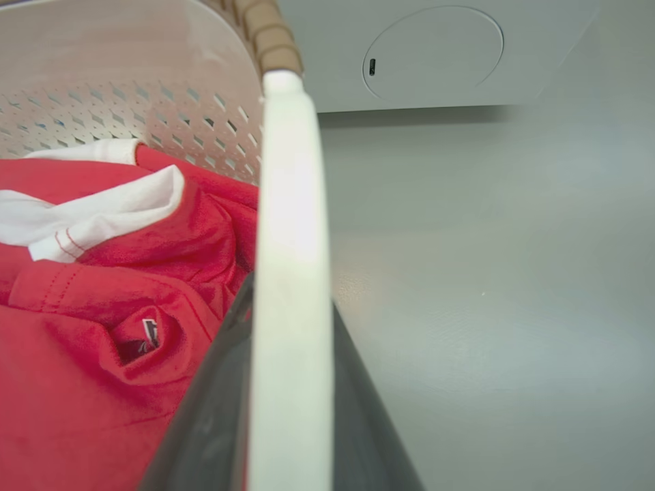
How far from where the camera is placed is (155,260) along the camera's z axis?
144mm

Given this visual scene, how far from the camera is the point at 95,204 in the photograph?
0.138 meters

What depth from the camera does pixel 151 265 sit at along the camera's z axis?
145 mm

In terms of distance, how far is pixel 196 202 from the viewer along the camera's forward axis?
147 mm

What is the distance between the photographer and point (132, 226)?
13.6 centimetres

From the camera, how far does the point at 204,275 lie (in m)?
0.153

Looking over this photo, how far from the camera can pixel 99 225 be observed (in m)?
0.135
